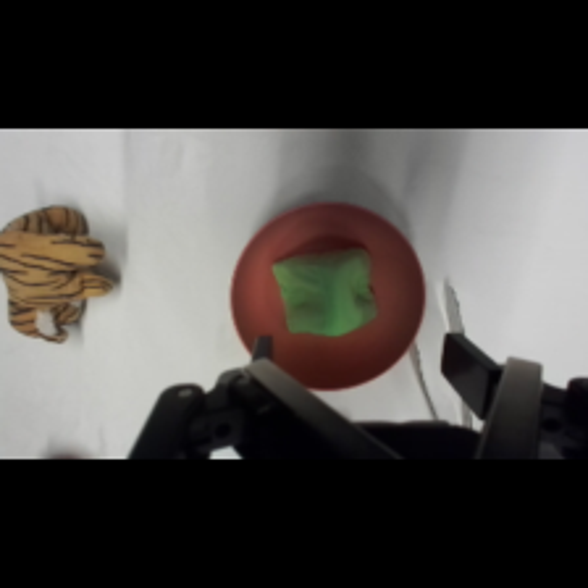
To bring the green triangle into the middle of the view after focusing on the tiger-striped toy, should I tell the operator to pan right or left?
[A] left [B] right
Answer:
B
Starting at the green triangle and applying the offset to the tiger-striped toy twice, on which side of the tiger-striped toy do you land, right or left?
[A] right [B] left
Answer:
B
